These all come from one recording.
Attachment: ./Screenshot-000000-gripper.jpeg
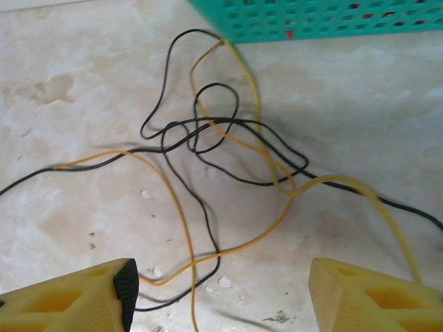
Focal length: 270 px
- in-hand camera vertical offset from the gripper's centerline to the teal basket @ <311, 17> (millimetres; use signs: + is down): -83
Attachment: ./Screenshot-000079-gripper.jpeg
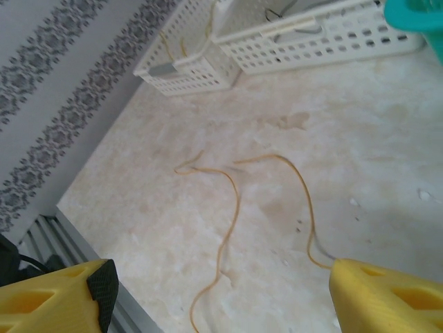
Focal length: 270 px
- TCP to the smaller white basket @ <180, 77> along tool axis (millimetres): 416
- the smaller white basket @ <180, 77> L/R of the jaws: left
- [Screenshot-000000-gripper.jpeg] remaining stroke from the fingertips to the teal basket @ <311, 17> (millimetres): 107
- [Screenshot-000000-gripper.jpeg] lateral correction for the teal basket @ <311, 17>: right
